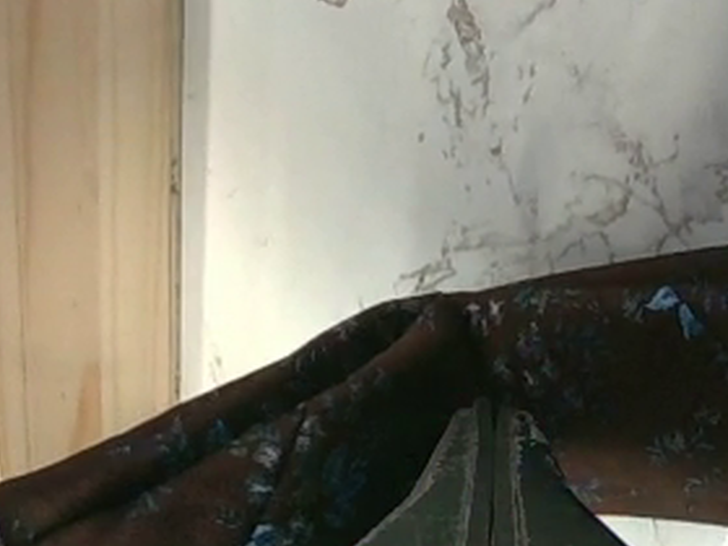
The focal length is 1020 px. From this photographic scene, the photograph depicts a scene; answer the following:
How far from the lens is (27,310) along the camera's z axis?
0.239m

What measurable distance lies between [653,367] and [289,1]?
0.337 feet

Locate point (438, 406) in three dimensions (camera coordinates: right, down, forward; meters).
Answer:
(0.011, 0.020, 0.151)

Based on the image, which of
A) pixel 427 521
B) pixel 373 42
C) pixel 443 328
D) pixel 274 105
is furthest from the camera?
pixel 274 105

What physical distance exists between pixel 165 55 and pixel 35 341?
2.85 inches

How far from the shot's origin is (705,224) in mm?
134

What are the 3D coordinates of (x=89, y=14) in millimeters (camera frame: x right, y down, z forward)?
(-54, -51, 212)

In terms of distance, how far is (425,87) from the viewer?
171 mm

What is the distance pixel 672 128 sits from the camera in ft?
0.440

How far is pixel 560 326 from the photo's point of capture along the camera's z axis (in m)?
0.142

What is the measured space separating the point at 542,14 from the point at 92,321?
147 mm

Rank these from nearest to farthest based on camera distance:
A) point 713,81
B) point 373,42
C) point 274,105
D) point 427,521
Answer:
1. point 427,521
2. point 713,81
3. point 373,42
4. point 274,105

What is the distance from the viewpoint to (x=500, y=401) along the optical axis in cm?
15.2

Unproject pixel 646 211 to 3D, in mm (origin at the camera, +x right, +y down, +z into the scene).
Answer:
(40, -9, 141)

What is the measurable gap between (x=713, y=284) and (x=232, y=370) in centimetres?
15.1

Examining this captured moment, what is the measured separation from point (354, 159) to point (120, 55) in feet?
0.200

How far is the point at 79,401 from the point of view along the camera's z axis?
0.863 feet

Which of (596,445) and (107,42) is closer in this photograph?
(596,445)

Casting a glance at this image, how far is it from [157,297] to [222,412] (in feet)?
0.411

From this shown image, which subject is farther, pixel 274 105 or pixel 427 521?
pixel 274 105

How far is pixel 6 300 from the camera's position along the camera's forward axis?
23.4cm

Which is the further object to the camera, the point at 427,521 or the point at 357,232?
the point at 357,232

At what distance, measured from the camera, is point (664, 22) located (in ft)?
0.427
